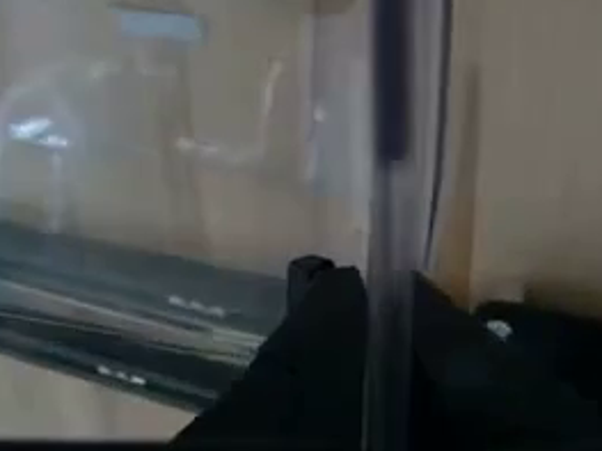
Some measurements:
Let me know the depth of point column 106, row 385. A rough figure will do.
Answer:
39 centimetres
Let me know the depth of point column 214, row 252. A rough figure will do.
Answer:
34 centimetres
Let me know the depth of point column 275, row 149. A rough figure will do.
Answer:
30 centimetres
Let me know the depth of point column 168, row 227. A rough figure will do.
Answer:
35 centimetres
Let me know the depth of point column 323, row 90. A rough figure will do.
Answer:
28 centimetres
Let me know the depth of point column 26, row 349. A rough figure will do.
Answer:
40 centimetres
